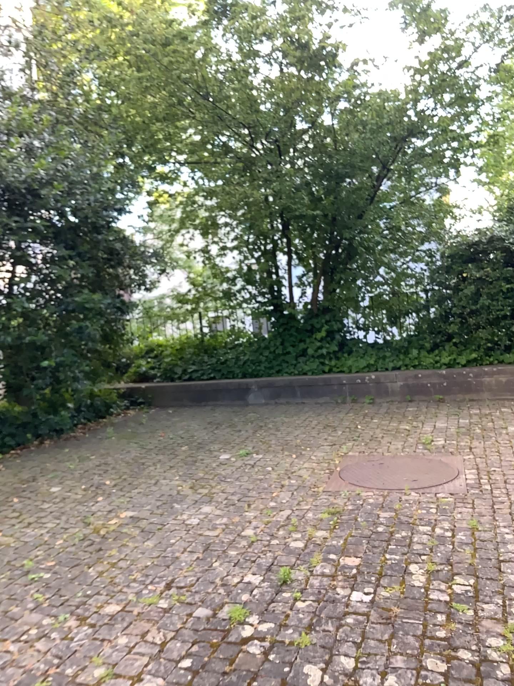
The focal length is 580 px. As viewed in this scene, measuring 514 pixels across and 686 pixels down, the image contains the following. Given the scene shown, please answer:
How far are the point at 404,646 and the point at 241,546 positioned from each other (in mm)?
1135

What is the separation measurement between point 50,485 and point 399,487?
2552 mm

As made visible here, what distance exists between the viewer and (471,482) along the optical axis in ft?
12.2

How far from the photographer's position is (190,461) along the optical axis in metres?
4.86

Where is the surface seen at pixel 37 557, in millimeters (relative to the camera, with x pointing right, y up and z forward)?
(-1155, -1173, 3043)

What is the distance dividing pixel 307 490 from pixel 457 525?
42.7 inches

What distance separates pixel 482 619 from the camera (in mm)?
2227

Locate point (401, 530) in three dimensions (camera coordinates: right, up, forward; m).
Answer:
(0.78, -1.04, 3.07)

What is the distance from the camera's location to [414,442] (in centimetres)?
488

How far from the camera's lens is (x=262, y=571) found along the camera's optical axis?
8.98 ft

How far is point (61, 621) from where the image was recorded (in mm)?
2393

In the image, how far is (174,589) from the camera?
2609mm

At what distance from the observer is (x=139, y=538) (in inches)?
127

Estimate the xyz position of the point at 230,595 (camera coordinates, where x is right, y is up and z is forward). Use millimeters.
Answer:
(-113, -1140, 2531)

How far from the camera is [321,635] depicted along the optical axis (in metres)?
2.17
